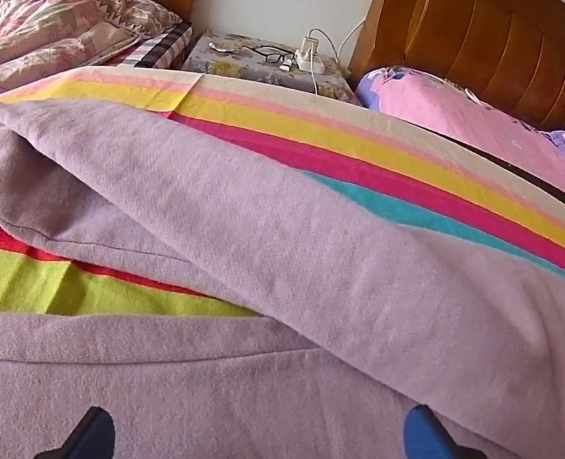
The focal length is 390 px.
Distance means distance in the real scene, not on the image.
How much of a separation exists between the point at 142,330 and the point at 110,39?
104.0 centimetres

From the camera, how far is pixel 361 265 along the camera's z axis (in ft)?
0.530

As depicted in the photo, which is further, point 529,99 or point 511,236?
point 529,99

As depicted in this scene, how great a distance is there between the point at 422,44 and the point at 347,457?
1.386 m

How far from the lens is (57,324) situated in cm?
13.8

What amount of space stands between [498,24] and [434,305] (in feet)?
4.815

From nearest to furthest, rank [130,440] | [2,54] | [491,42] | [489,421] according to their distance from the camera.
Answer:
1. [130,440]
2. [489,421]
3. [2,54]
4. [491,42]

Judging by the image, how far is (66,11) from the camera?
0.832 m

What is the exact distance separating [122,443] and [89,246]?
9.5cm

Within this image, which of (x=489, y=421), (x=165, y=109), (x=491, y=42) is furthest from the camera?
(x=491, y=42)

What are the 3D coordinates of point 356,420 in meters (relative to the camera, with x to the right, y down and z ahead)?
(0.032, 0.077, 0.146)

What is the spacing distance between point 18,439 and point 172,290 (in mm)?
96

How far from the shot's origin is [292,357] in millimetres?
158

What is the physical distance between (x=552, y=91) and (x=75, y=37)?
5.500 ft

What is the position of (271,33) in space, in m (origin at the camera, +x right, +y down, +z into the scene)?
(-0.029, -0.739, 1.336)

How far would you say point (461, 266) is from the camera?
0.703 ft

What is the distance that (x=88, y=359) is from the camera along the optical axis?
0.133 meters

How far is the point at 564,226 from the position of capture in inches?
15.04

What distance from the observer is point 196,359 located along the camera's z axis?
14.7cm

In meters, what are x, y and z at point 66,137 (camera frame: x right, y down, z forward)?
(-0.108, -0.052, 0.176)

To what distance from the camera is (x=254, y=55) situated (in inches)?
45.19

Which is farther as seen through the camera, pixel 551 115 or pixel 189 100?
pixel 551 115

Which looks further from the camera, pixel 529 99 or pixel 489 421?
pixel 529 99
